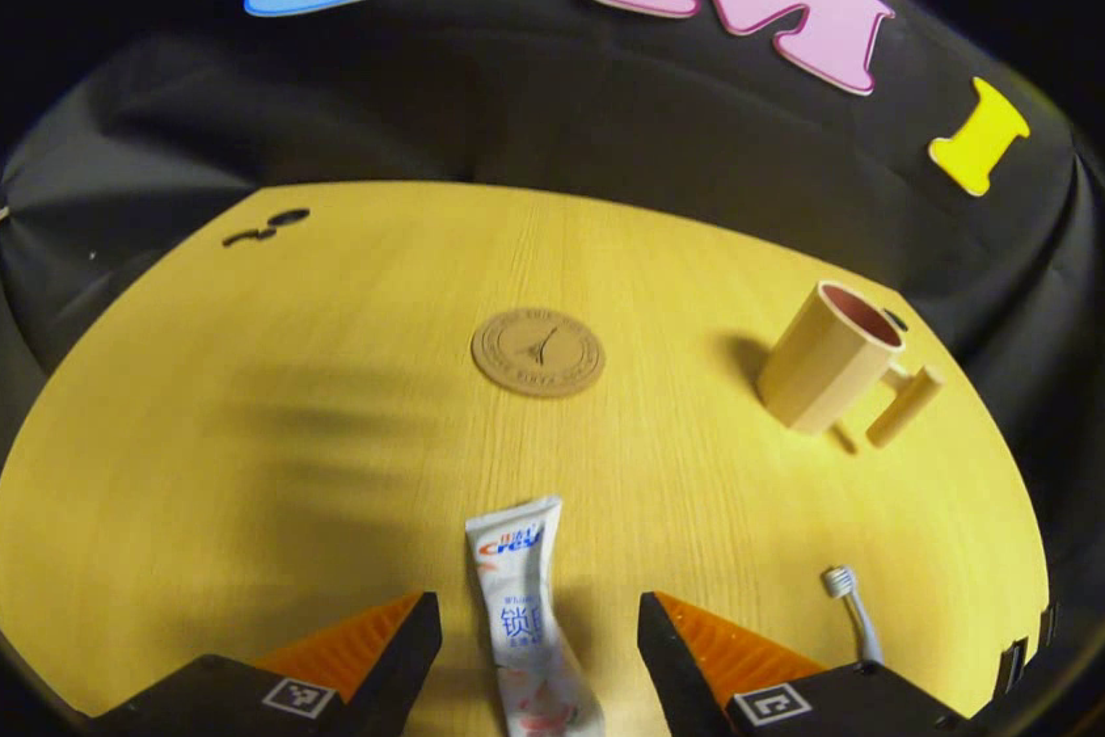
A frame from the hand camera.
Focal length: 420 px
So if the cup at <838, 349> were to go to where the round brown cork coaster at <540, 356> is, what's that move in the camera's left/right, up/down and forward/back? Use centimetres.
left: 19.5 / down: 0.3 / forward: 5.9
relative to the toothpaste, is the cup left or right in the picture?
right
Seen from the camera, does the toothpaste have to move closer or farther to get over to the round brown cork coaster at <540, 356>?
farther
